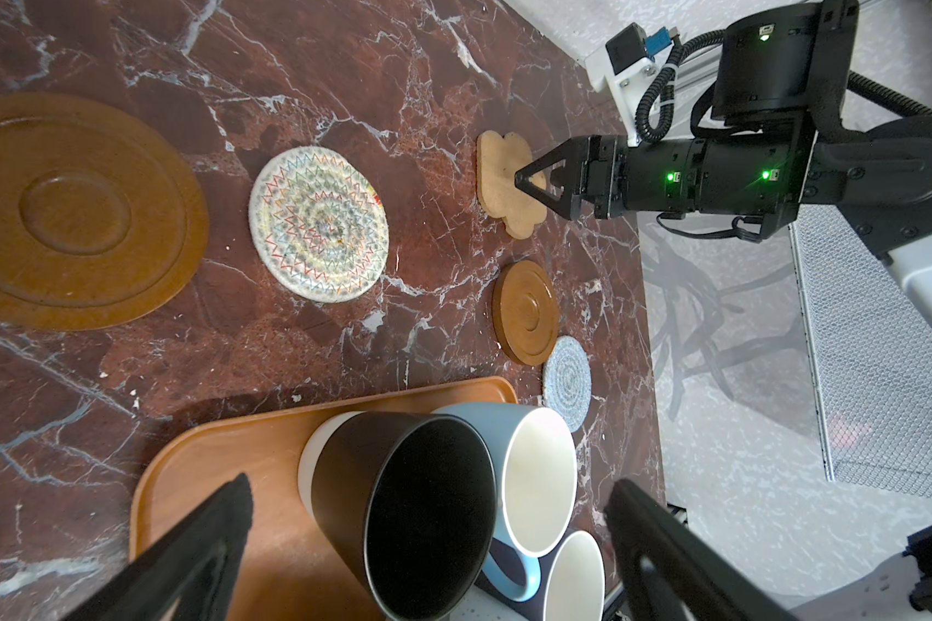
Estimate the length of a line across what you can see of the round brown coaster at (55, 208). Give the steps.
Physical size ≈ 10.7 cm
Edge pixels: (55, 94), (55, 329)
Size in the image = 329 - 94 = 235 px
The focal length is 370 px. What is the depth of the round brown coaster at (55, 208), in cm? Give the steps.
Distance from the camera = focal length · physical size / size in the image = 370 · 10.7 / 235 = 16.8 cm
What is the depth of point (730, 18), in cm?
57.1
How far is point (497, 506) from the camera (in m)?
0.210
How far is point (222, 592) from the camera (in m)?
0.083
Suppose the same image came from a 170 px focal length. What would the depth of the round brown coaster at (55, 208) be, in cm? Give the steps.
Distance from the camera = focal length · physical size / size in the image = 170 · 10.7 / 235 = 7.7 cm
